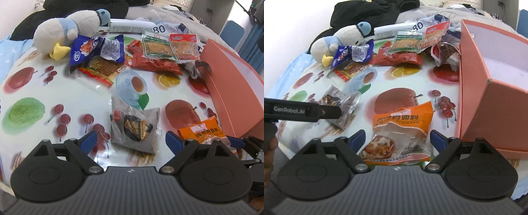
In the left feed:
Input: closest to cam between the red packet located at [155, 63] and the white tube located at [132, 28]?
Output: The closer one is the red packet.
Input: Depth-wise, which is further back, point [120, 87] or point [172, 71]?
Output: Point [172, 71] lies farther out.
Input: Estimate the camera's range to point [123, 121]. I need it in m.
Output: Close to 0.153 metres.
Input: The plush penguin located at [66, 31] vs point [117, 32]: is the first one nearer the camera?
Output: Yes.
